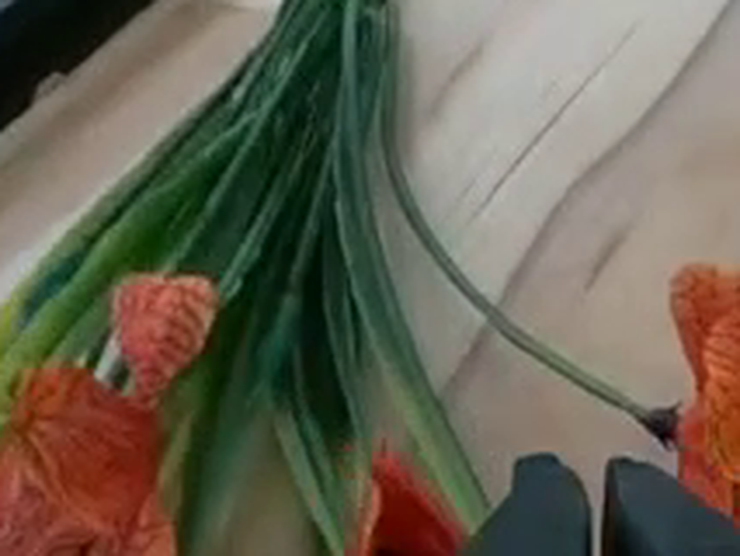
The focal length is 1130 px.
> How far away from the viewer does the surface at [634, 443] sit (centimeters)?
13.7 centimeters
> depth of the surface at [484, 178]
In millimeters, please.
182 millimeters
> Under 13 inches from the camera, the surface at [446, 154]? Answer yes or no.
yes
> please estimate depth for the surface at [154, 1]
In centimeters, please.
26.2 centimeters
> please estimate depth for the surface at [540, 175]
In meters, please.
0.178 meters
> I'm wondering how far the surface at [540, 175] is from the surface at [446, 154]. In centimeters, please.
1.9 centimeters
